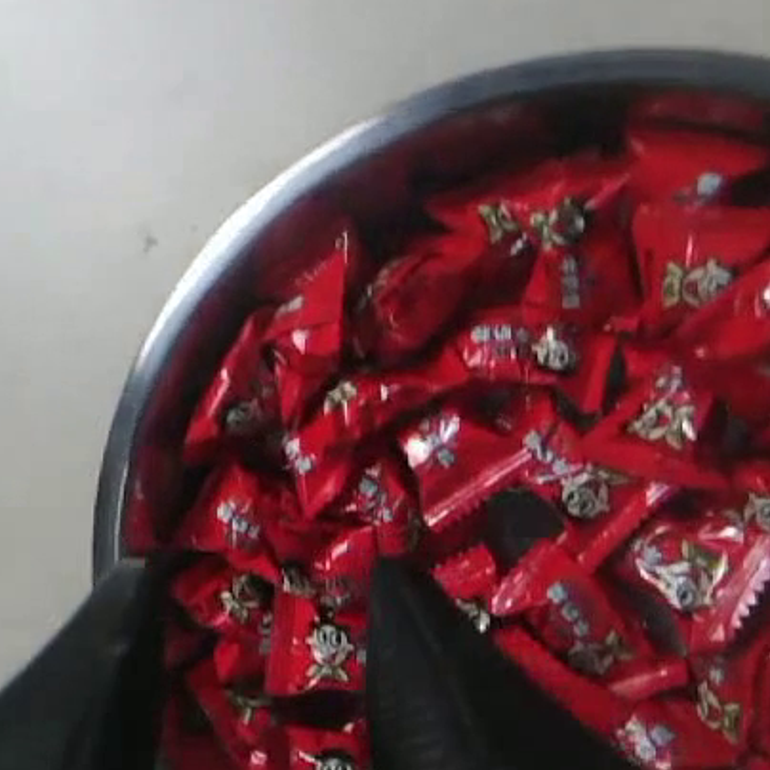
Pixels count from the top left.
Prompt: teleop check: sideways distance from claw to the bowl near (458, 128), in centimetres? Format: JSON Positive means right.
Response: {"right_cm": 4.4}

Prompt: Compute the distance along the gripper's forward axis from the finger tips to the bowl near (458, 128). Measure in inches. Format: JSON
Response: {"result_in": 4.6}

